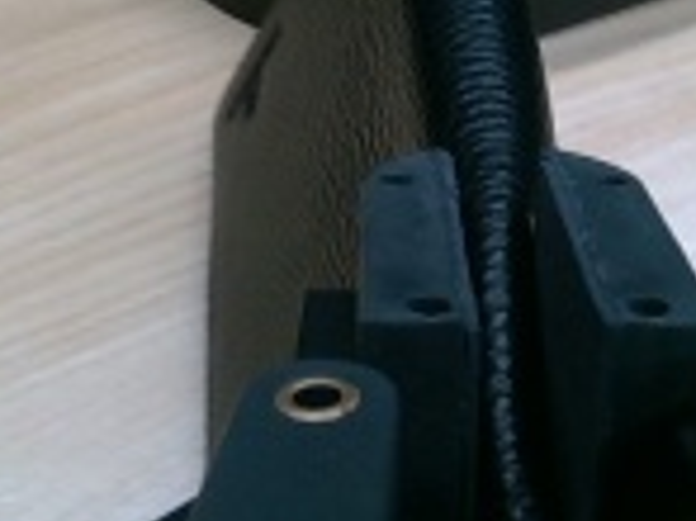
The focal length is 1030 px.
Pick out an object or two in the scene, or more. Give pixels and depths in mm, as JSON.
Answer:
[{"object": "flat black leather wallet", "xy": [428, 11], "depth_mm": 143}]

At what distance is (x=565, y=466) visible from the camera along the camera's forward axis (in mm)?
87

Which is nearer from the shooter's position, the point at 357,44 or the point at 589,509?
the point at 589,509

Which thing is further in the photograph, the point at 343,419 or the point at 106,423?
the point at 106,423

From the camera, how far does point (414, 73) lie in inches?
5.40

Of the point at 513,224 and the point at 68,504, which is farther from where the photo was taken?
the point at 68,504

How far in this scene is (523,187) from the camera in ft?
0.38

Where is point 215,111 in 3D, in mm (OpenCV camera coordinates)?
(-30, -35, 236)

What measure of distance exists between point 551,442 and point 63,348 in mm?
134

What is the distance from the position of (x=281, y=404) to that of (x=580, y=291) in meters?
0.03

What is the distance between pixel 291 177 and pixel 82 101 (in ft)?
0.31

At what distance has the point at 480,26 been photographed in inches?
5.42

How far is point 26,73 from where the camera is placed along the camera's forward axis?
0.26 m

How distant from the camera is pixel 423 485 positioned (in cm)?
8.1

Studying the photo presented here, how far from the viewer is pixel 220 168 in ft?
0.72

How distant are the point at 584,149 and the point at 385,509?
20.0 centimetres

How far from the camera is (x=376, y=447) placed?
67 millimetres

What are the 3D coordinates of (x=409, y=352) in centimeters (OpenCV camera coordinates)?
(0.5, 0.7, 7.9)
